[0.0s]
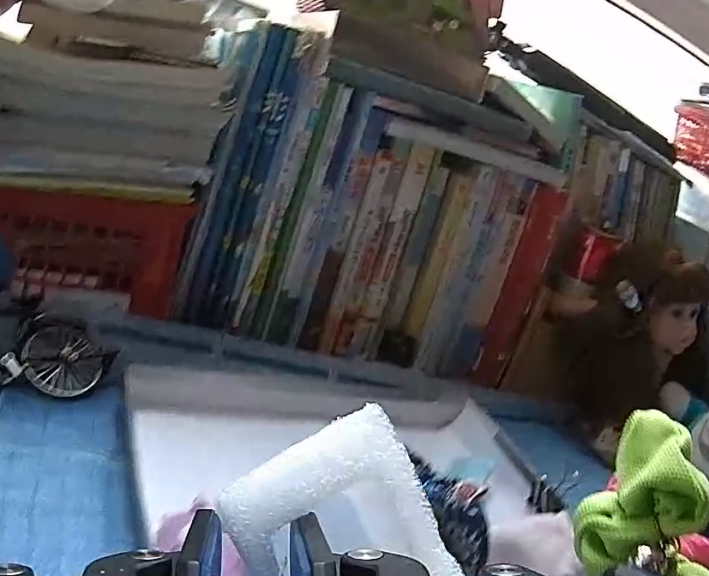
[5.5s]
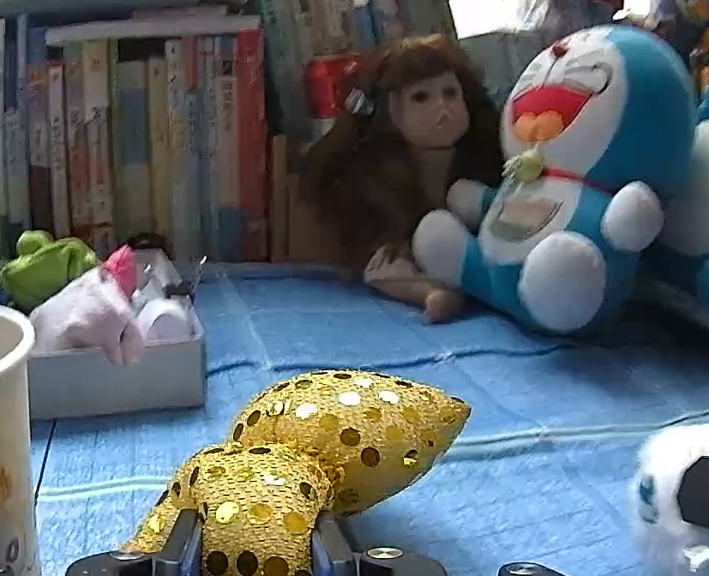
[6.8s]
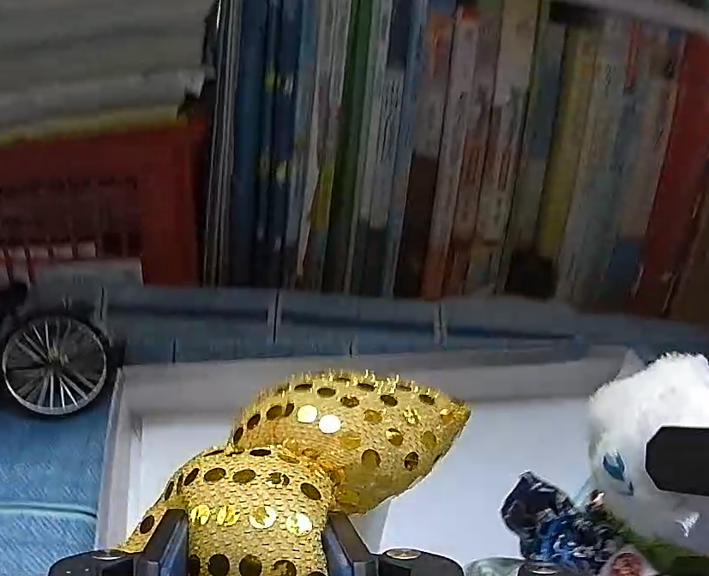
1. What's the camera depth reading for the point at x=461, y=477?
12.0 inches.
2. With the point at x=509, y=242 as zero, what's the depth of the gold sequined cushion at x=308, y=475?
-12.8 inches.
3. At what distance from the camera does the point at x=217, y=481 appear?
5.6 inches.
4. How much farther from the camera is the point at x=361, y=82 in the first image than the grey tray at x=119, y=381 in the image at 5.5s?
10.3 inches.
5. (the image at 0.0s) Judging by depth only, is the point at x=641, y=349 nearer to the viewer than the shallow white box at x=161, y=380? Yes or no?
No.
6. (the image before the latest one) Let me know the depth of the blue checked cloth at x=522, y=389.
13.4 inches.
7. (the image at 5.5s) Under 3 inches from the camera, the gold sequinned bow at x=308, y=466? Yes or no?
No.
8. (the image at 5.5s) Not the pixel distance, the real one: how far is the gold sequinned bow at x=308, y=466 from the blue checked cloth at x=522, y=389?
8.3 inches.
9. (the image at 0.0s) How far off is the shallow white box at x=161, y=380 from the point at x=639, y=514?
13.3 inches.
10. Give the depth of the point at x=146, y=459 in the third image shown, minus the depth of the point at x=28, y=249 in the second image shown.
-2.1 inches.
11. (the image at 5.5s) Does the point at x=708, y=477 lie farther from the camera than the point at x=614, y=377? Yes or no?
No.
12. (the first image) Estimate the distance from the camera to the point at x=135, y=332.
19.5 inches.
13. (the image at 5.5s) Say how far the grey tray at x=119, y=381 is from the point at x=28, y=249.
4.8 inches.
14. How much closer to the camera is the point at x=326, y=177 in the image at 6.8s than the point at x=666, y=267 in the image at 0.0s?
7.9 inches.
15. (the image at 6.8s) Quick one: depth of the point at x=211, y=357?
14.6 inches.
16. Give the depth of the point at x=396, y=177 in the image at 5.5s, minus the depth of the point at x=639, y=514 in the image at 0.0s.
13.1 inches.
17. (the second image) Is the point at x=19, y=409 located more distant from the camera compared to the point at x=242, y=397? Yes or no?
No.
